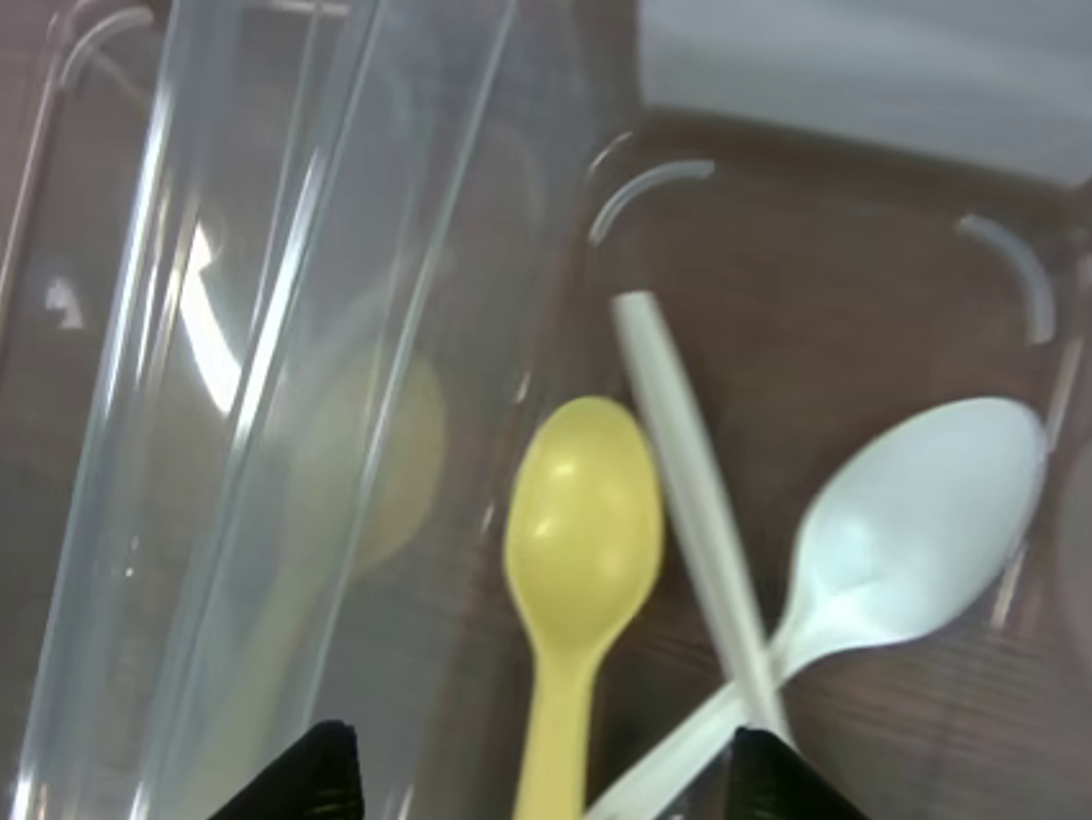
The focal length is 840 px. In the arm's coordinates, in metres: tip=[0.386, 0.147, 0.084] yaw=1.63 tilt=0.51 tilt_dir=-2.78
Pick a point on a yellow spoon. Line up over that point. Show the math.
Yellow spoon: pixel (587, 515)
Spot straight below the gripper: (604, 649)
Gap right in the image ≈ -0.003 m
Gap up in the image ≈ 0.027 m
Image right, in the arm's axes = (cos(yaw), sin(yaw)) = (cos(1.63), sin(1.63)) = (-0.059, 0.998)
Image up, in the arm's axes = (-sin(yaw), cos(yaw)) = (-0.998, -0.059)
Move = gap right * image right + gap up * image up = -0.003 * (-0.059, 0.998) + 0.027 * (-0.998, -0.059) = (-0.027, -0.005) m
Goal = tip + move = (0.386, 0.147) + (-0.027, -0.005) = (0.359, 0.142) m
Length of the move = sqrt((-0.027)^2 + (-0.005)^2) = 0.027 m
Lined up before the move (within 0.02 m)? 0.027 >= 0.02, so no
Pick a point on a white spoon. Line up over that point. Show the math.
White spoon: pixel (918, 515)
Spot straight below the gripper: (604, 649)
Gap right in the image ≈ 0.063 m
Gap up in the image ≈ 0.027 m
Image right, in the arm's axes = (cos(yaw), sin(yaw)) = (cos(1.63), sin(1.63)) = (-0.059, 0.998)
Image up, in the arm's axes = (-sin(yaw), cos(yaw)) = (-0.998, -0.059)
Move = gap right * image right + gap up * image up = 0.063 * (-0.059, 0.998) + 0.027 * (-0.998, -0.059) = (-0.031, 0.061) m
Goal = tip + move = (0.386, 0.147) + (-0.031, 0.061) = (0.355, 0.208) m
Length of the move = sqrt((-0.031)^2 + 0.061^2) = 0.068 m
Lined up before the move (within 0.02 m)? 0.068 >= 0.02, so no
